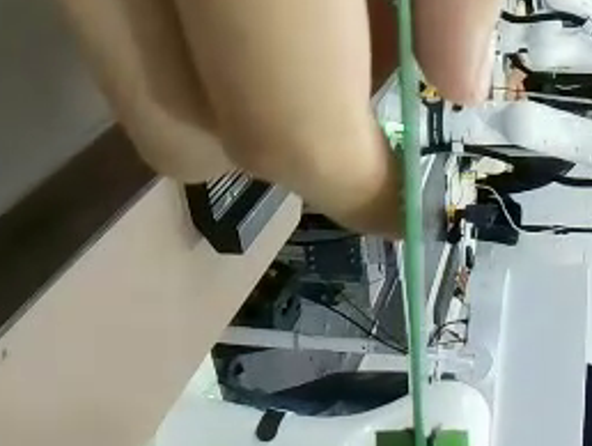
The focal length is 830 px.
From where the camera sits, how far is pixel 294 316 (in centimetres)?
267.8

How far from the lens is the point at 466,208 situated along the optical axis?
273.7 centimetres

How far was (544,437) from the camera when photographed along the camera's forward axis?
2069 mm

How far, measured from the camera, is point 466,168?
2.717 meters

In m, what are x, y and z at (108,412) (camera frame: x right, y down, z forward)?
(-0.157, 0.154, 0.661)

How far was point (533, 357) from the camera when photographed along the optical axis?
2264 mm

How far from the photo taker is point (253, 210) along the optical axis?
2.681 ft

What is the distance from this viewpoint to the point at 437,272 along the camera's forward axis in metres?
2.402

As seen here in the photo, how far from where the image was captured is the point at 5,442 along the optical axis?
535mm

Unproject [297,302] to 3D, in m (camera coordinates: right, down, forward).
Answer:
(0.001, 0.260, 2.724)

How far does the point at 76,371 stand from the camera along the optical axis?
619mm

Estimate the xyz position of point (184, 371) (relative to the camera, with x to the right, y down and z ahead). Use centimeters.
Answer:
(-10.9, 14.1, 78.7)

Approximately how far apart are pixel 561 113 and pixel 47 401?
146.4 cm
